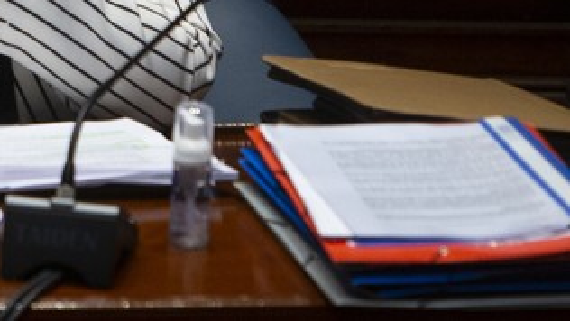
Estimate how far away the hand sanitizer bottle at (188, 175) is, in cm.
891.5
